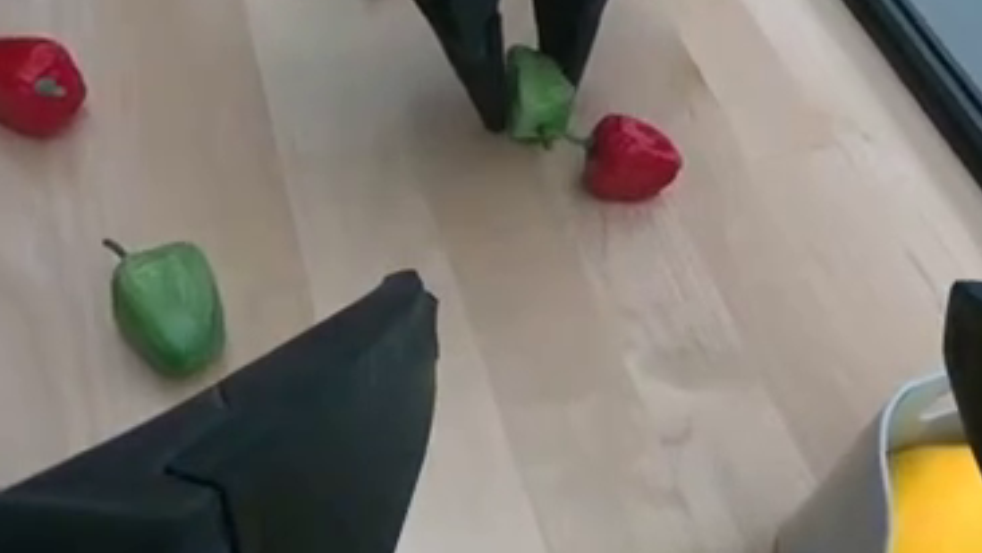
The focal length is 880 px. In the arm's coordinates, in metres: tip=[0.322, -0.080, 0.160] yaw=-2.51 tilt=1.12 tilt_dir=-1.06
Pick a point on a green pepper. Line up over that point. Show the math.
Green pepper: at (537, 95)
Spot straight below the gripper: below the image
Offset right in the image ≈ -0.010 m
Offset up in the image ≈ 0.186 m
Image right, in the arm's axes = (cos(yaw), sin(yaw)) = (cos(-2.51), sin(-2.51)) = (-0.807, -0.590)
Image up, in the arm's axes = (-sin(yaw), cos(yaw)) = (0.590, -0.807)
Move = offset right · image right + offset up · image up = -0.010 · (-0.807, -0.590) + 0.186 · (0.590, -0.807) = (0.118, -0.144) m
New position = tip + move = (0.322, -0.080) + (0.118, -0.144) = (0.440, -0.224) m
Distance to move = √(0.118² + (-0.144)²) = 0.186 m
Lined up before the move (within 0.02 m)? 0.186 ≥ 0.02, so no
